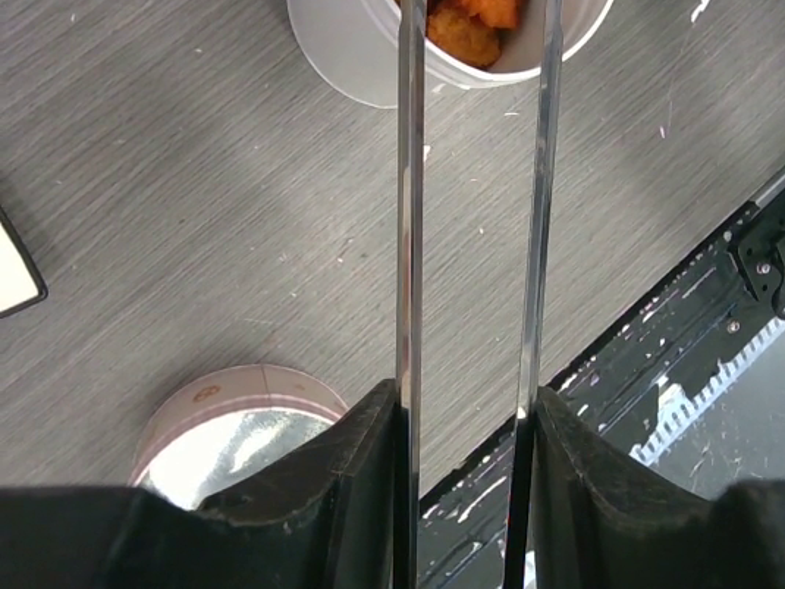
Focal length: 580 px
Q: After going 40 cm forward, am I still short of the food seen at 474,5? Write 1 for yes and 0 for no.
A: 0
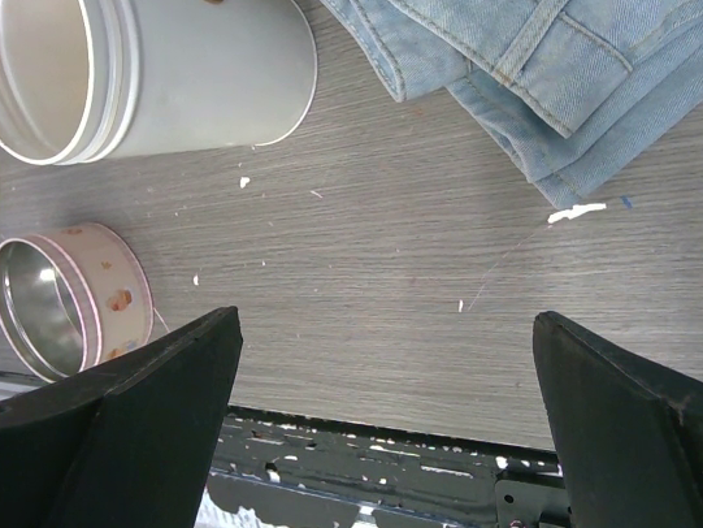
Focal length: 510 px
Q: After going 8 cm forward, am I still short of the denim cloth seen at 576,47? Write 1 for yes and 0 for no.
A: 1
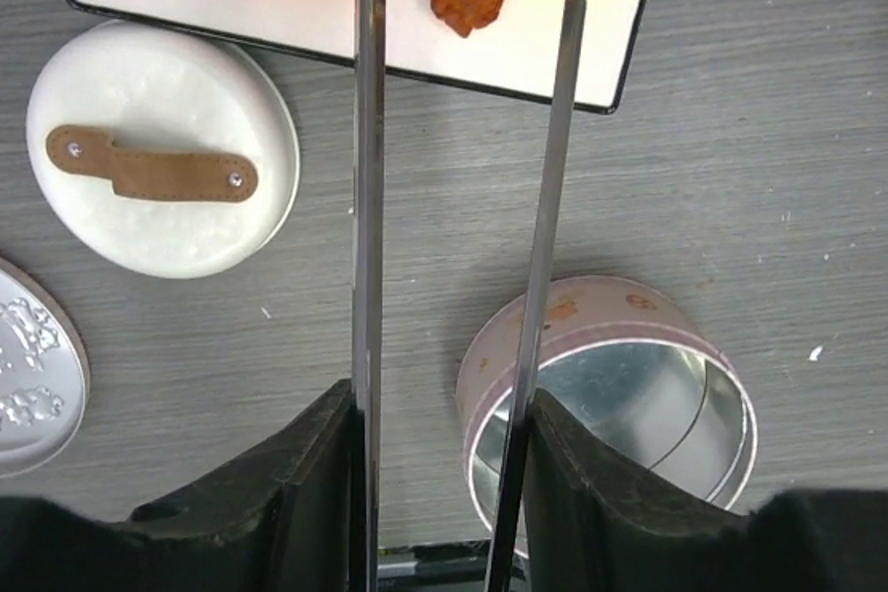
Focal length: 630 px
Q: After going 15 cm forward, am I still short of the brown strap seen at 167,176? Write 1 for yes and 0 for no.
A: 0
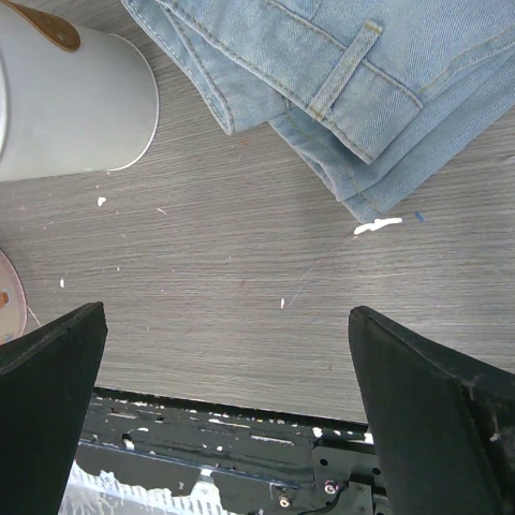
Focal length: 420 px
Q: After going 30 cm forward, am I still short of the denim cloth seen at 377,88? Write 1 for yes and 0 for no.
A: 0
